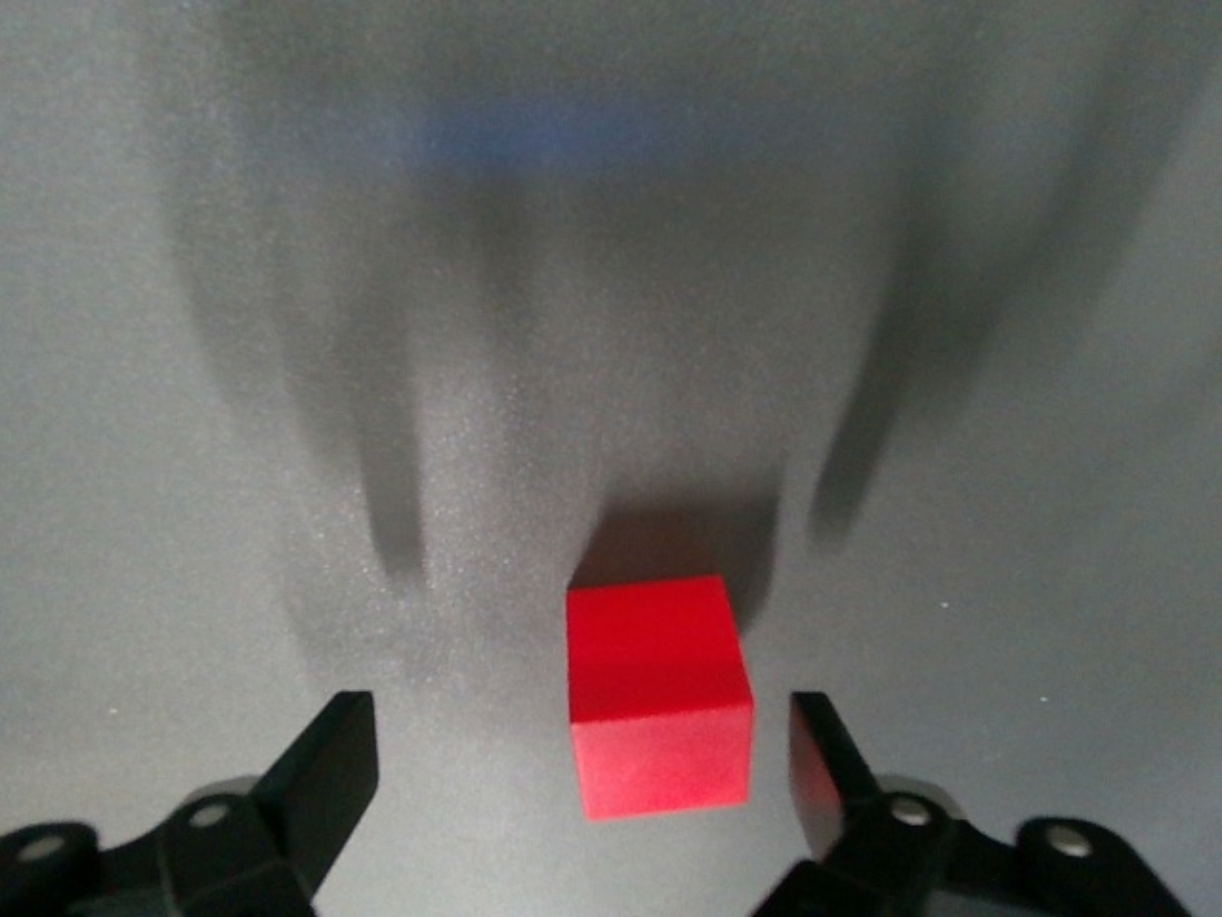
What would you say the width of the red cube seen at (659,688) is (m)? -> 0.033
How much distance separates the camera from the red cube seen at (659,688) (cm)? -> 13.8
